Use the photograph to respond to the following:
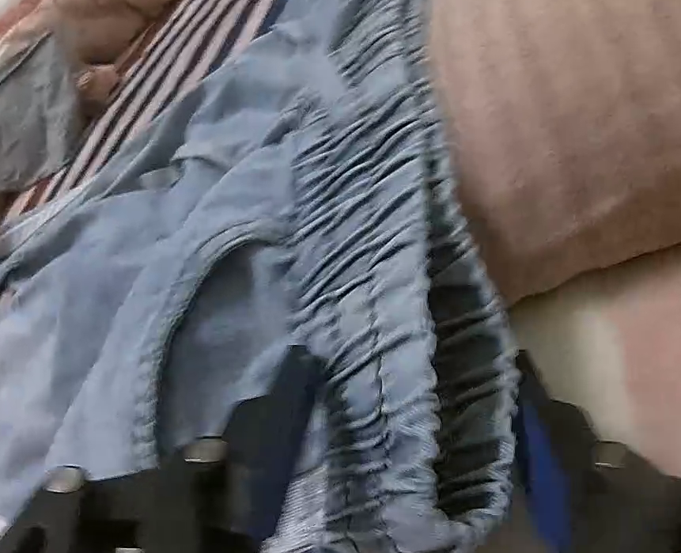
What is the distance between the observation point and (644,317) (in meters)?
0.113

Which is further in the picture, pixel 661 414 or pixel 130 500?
pixel 661 414

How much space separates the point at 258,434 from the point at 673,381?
0.100 m

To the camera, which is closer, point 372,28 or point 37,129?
point 372,28

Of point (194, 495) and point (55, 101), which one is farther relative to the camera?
point (55, 101)

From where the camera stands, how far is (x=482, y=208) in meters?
0.121

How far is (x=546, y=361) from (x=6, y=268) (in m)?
0.530

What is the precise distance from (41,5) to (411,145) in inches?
40.57

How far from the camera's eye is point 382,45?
0.479ft

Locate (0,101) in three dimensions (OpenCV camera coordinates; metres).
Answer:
(-0.574, -0.266, 0.621)

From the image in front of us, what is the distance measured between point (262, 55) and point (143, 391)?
0.887ft

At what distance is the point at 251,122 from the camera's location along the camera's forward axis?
0.936 feet

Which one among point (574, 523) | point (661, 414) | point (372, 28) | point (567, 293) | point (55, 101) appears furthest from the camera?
point (55, 101)

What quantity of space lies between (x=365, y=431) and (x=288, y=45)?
29.5 cm

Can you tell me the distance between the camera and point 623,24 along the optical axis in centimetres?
9.0

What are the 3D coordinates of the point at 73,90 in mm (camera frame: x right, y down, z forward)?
(-429, -277, 643)

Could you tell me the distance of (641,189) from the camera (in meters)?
0.100

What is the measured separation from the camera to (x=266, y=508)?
76mm

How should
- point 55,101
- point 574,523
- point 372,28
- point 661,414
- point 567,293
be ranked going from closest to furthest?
1. point 574,523
2. point 661,414
3. point 567,293
4. point 372,28
5. point 55,101

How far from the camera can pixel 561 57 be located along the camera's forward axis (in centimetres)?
10.1

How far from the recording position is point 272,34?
1.121ft

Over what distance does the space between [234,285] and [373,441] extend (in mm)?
63

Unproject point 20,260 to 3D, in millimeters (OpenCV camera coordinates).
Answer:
(-332, -8, 423)
